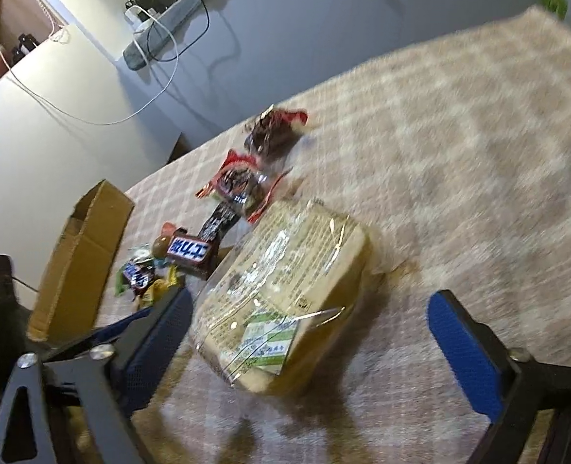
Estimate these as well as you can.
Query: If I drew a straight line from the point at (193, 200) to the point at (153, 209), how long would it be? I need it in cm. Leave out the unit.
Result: 9.1
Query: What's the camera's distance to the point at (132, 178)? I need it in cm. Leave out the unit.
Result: 69.8
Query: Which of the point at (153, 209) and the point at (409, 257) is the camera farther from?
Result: point at (153, 209)
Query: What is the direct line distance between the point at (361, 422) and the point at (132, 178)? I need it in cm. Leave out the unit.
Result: 75.5
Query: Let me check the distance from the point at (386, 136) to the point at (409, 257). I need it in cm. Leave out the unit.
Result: 10.5
